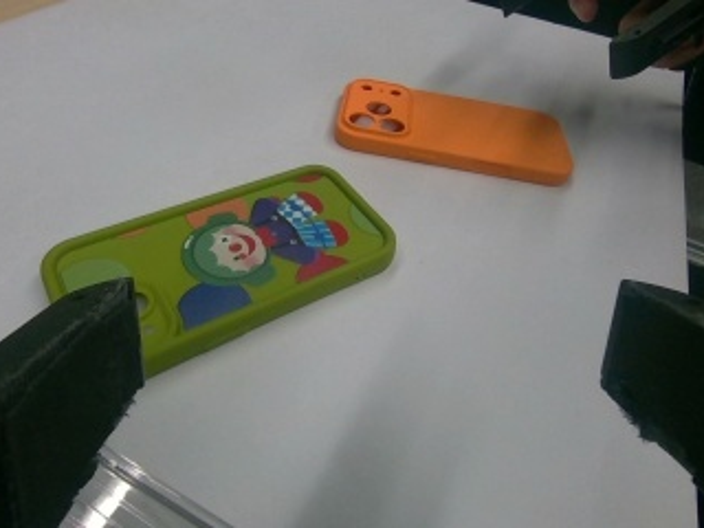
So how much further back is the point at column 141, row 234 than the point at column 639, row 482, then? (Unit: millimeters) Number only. 30
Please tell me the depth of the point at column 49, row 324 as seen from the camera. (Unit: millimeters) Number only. 67
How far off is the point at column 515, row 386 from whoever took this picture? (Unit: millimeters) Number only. 206
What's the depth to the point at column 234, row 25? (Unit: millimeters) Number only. 401
